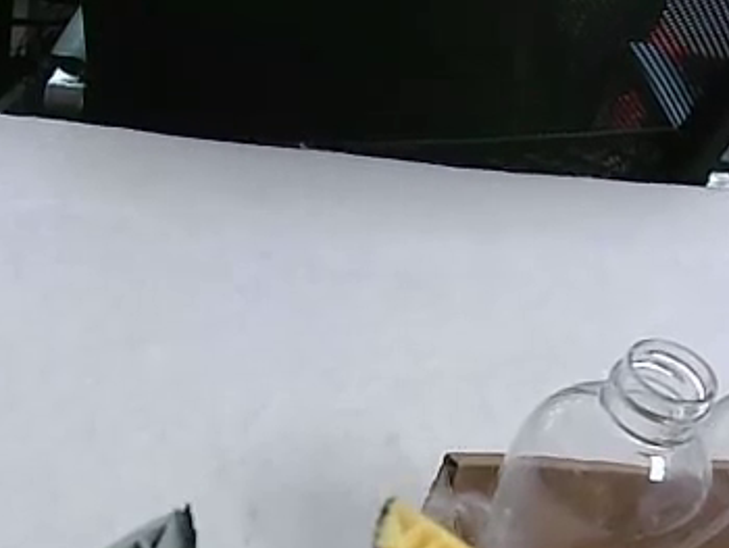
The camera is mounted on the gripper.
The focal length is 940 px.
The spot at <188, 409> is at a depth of 12.2 inches.
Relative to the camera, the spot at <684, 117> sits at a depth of 26.3 inches.
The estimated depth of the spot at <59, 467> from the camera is 11.0 inches.
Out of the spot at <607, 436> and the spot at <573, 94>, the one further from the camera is the spot at <573, 94>.
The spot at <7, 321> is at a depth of 12.8 inches.
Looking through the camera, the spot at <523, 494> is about 8.4 inches away.
